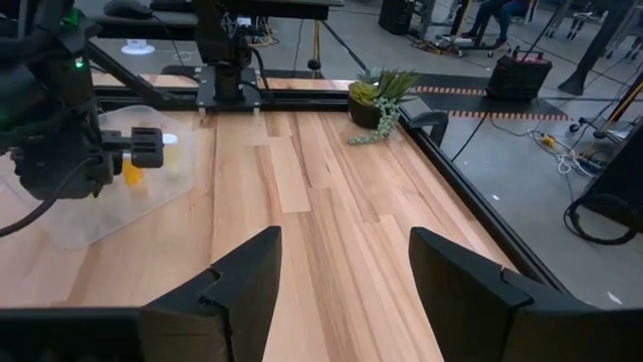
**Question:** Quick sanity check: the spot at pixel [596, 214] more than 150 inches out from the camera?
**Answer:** no

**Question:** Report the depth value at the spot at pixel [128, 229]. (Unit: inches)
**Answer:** about 15.8 inches

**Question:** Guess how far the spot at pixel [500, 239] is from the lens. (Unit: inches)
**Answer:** about 17.9 inches

